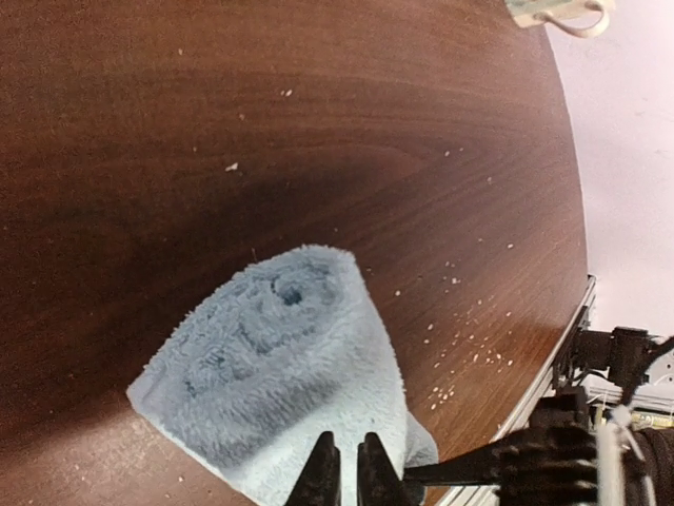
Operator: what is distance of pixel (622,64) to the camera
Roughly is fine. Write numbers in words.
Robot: forty-three centimetres
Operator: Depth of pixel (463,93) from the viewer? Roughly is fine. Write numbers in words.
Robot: twenty-six centimetres
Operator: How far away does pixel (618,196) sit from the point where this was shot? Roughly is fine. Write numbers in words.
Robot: fifty-two centimetres
